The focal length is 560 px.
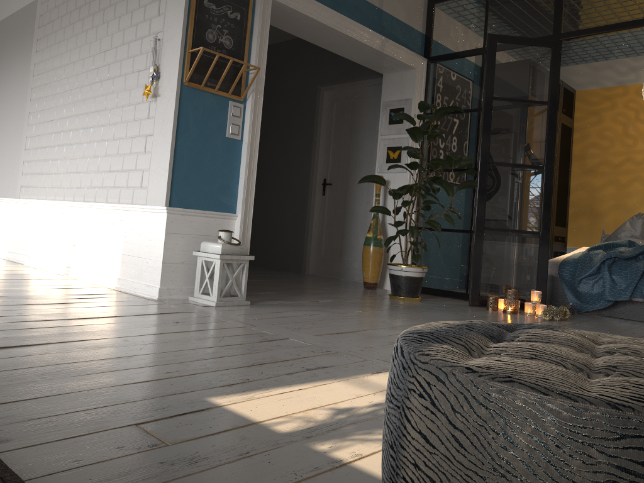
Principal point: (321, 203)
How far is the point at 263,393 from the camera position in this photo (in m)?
1.73

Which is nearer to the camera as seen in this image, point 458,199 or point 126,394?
point 126,394

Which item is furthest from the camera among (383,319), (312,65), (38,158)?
(312,65)

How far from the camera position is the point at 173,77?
11.9 feet

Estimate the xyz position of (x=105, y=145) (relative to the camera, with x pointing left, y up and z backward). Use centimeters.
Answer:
(163, 44, -421)

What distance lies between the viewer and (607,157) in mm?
6909

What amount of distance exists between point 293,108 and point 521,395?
6.59 meters

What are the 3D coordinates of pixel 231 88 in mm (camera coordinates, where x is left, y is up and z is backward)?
(628, 801, -3872)

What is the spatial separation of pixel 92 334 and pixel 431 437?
193 centimetres

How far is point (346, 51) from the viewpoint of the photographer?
5.23m

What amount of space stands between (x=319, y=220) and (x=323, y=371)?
186 inches

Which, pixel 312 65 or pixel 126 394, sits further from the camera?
pixel 312 65

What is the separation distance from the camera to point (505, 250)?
4648 millimetres

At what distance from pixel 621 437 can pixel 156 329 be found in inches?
88.1

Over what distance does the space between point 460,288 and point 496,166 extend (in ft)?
4.02

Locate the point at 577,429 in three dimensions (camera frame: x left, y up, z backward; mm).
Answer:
(-313, -276, -681)

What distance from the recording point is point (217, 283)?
137 inches

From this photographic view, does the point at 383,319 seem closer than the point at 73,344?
No

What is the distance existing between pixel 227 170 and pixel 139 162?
60 cm

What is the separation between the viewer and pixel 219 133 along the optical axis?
3872 millimetres

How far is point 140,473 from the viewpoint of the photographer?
1122 millimetres

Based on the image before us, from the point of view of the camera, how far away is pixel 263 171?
740cm

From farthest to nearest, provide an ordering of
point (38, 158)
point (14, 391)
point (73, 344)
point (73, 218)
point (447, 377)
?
point (38, 158) > point (73, 218) > point (73, 344) > point (14, 391) > point (447, 377)
